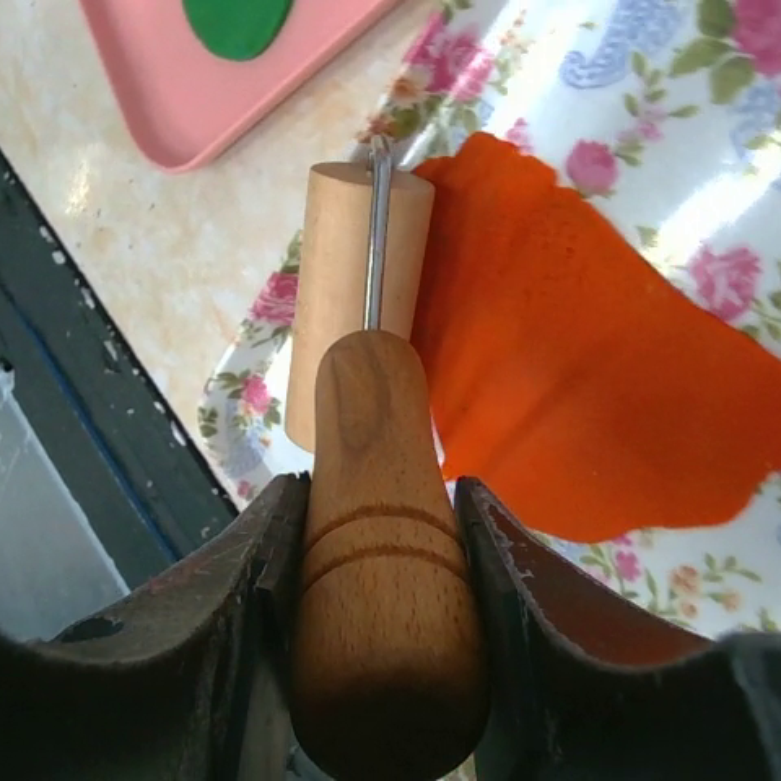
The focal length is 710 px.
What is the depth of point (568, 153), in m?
0.207
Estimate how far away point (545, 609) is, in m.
0.081
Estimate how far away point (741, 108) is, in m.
0.178
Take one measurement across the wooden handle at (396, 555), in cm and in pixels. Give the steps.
Actual size ≈ 2.5 cm
Edge pixels: (306, 555), (462, 555)
Size in the image = 462 − 306 = 156 px
